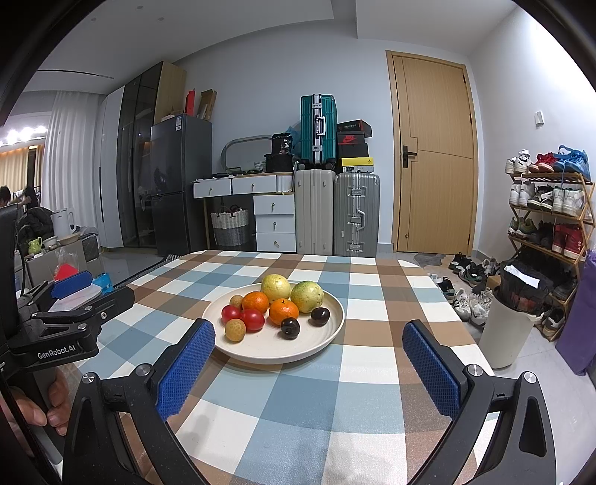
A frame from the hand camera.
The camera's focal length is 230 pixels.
Along the camera's viewing axis, pixel x=158, y=136 is 1.78 m out.
From the lens, pixel x=293, y=87 is about 1.91 m away.
Seen from the camera, pixel x=349, y=285 lies at a depth of 0.46 m.
The camera sees pixel x=215, y=303 at a depth of 0.33 m.
Pixel x=124, y=330 sits 0.27 m from the camera.
Relative to the camera, pixel x=130, y=318 sits at a depth of 0.30 m.
